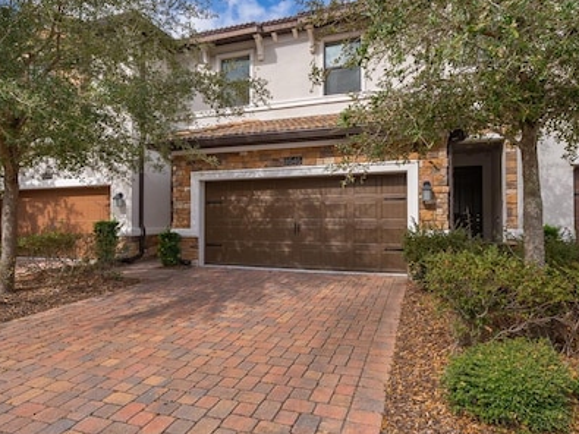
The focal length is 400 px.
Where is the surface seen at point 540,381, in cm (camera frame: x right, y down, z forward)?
(163, 106, 268)

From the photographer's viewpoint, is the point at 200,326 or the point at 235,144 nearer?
the point at 200,326

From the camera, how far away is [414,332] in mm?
4816

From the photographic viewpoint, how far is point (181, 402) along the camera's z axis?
3.30 meters

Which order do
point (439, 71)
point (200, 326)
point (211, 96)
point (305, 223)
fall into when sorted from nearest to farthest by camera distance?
point (439, 71)
point (200, 326)
point (211, 96)
point (305, 223)

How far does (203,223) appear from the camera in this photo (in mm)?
9792

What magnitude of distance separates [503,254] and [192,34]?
6.05m

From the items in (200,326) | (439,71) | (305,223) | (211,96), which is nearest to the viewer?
(439,71)

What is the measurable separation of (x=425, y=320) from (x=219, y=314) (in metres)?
2.77

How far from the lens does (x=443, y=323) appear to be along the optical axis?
4818 mm

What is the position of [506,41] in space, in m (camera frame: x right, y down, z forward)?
(1.46, -1.18, 2.66)

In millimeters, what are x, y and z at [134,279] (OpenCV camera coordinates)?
(-3091, 1222, 8138)

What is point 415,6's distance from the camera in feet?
10.5

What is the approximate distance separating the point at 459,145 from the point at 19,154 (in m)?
8.59

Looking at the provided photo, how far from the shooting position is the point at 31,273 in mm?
8587

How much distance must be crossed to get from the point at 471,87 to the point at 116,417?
4.14 m

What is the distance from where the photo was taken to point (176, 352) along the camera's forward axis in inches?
171

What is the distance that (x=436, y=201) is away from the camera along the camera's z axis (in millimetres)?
7854

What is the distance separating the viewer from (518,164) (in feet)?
25.6

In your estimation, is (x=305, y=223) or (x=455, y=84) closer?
(x=455, y=84)

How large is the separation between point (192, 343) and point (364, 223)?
489 centimetres

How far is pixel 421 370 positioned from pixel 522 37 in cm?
287

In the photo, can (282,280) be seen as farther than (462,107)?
Yes
